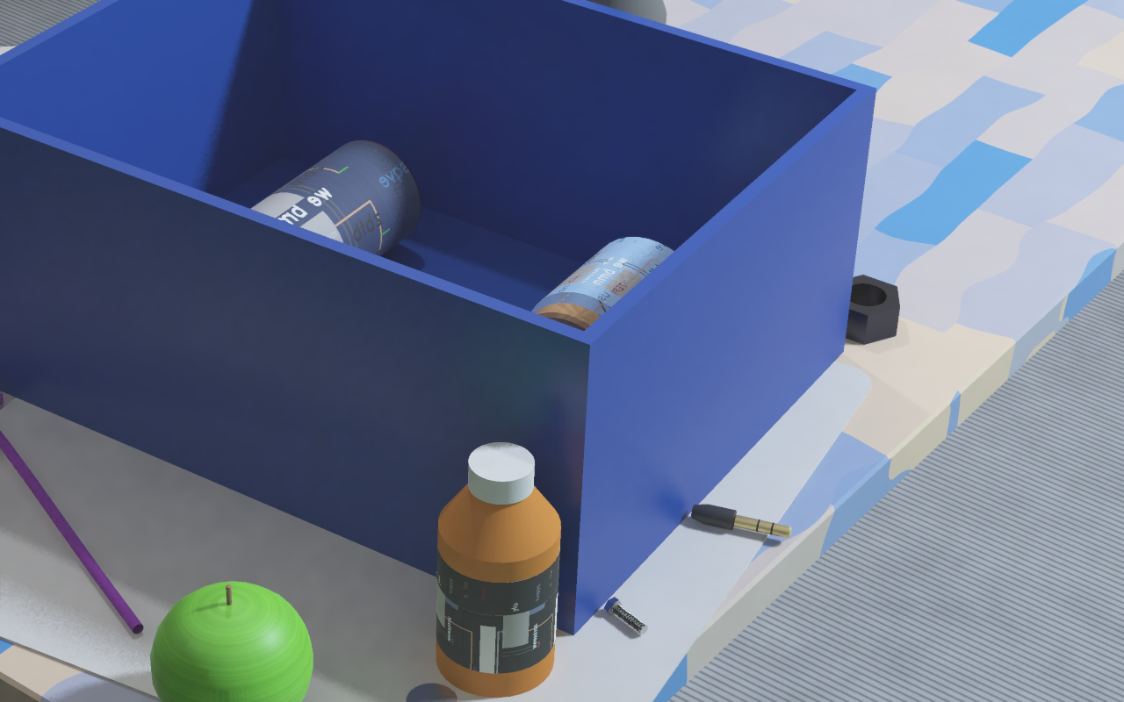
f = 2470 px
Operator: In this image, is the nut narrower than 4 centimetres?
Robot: yes
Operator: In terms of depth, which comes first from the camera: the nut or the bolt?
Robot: the bolt
